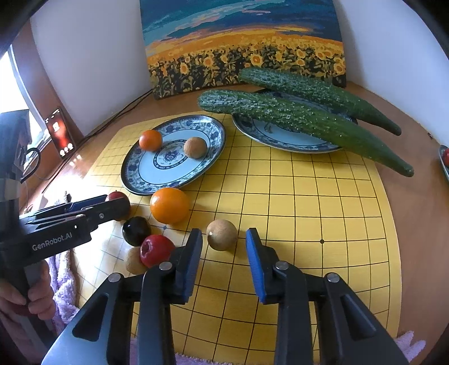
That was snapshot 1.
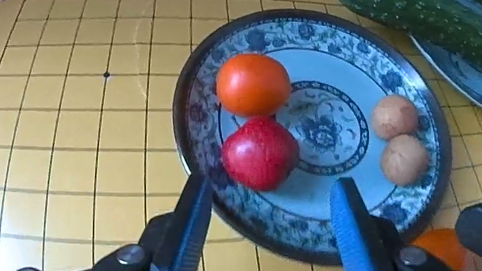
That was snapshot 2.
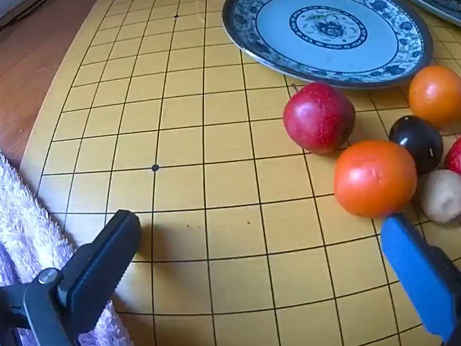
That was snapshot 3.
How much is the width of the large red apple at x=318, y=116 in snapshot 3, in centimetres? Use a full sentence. A gripper closing on the large red apple at x=318, y=116 in snapshot 3 needs an opening of about 3.0 cm.
